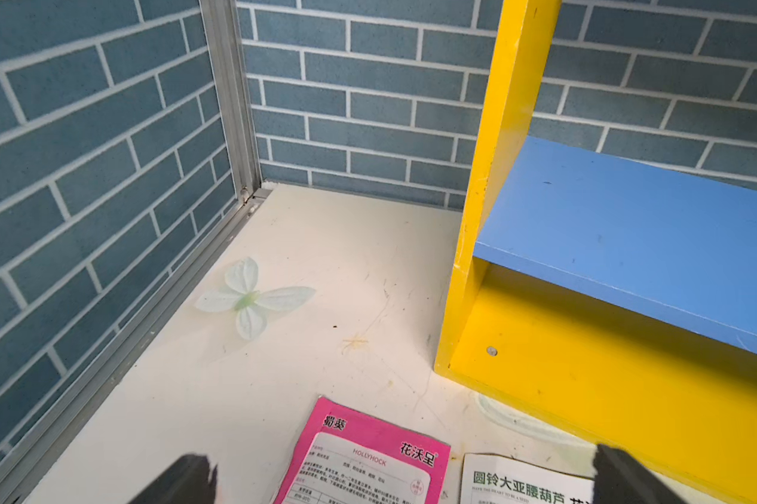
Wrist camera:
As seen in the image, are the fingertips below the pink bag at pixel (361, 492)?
No.

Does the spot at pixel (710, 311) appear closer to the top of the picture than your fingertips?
Yes.

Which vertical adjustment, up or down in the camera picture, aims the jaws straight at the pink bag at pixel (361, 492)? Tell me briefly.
Down.

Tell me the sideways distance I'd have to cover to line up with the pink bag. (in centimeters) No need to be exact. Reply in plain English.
3 cm to the left to line up with the pink bag.

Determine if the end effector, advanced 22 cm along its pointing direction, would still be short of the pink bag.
no

